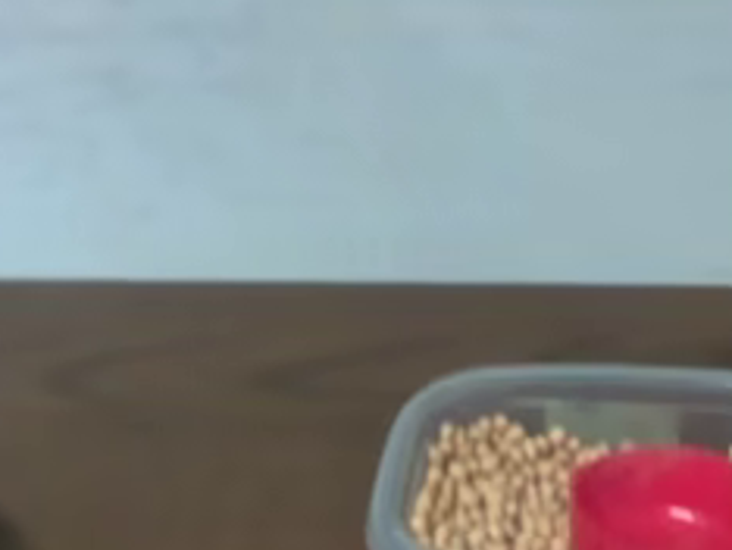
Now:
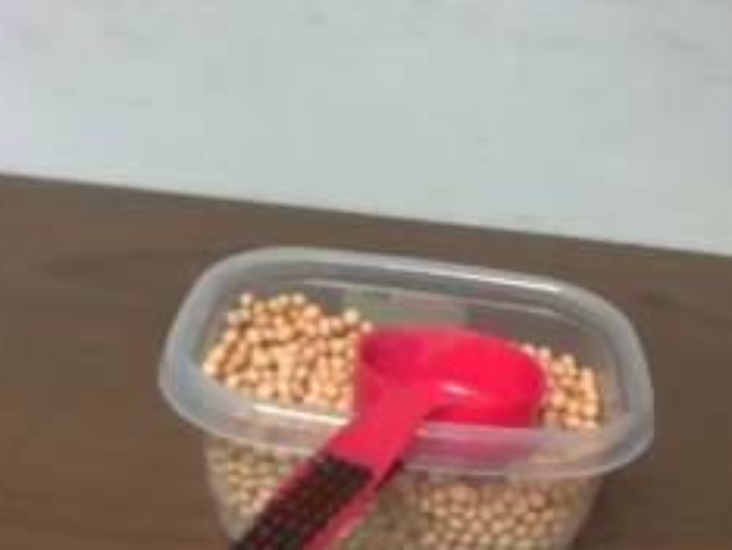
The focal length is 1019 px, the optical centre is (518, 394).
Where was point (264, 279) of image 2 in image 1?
[462, 404]
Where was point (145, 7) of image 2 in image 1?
[315, 105]
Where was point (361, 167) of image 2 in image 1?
[541, 237]
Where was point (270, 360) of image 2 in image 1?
[478, 497]
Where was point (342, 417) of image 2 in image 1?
out of view
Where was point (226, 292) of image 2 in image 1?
[426, 427]
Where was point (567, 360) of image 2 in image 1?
out of view
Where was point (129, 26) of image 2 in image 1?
[301, 126]
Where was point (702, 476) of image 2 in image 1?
out of view
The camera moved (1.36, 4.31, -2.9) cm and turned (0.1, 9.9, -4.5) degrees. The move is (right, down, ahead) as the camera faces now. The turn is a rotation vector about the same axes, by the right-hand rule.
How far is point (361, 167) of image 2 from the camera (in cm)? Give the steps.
Match in image 1: (541, 237)
Lens distortion: small
Corrected for the turn = (541, 237) rotated by (-0.1, -9.9, 4.5) degrees = (376, 233)
Parallax in y = 233 − 167 = 66 px
Pixels from centre = 233 − 394 = -161 px
Depth = (focal length × move down − pixels from centre × move ahead) ÷ parallax = (1019 × 4.31 − (-161) × (-2.9)) ÷ 66 = (4391.89 − 466.9) ÷ 66 = 3924.99 ÷ 66 = 59.5 cm
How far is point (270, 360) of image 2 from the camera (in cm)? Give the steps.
Match in image 1: (478, 497)
Lens distortion: small
Corrected for the turn = (478, 497) rotated by (-0.1, -9.9, 4.5) degrees = (290, 491)
Parallax in y = 491 − 360 = 131 px
Pixels from centre = 491 − 394 = 97 px
Depth = (focal length × move down − pixels from centre × move ahead) ÷ parallax = (1019 × 4.31 − 97 × (-2.9)) ÷ 131 = (4391.89 − (-281.3)) ÷ 131 = 4673.19 ÷ 131 = 35.7 cm
